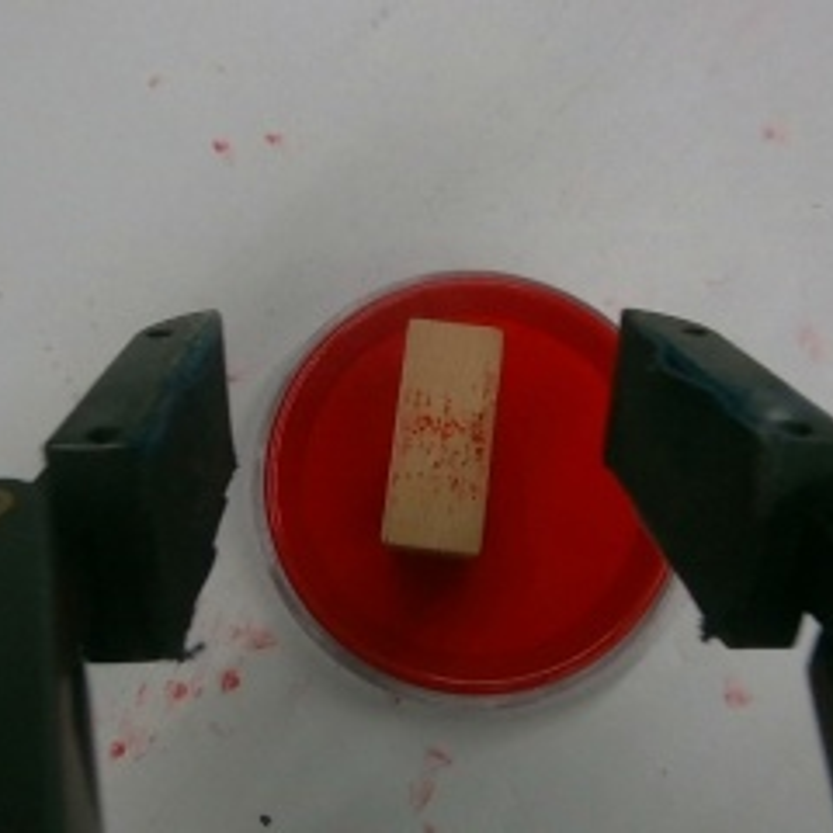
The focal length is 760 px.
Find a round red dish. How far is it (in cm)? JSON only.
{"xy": [557, 508], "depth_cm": 13.5}
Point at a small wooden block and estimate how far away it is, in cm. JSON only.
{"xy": [446, 432], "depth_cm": 11.4}
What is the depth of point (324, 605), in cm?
13.1
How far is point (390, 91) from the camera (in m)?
0.169
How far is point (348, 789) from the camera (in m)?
0.138
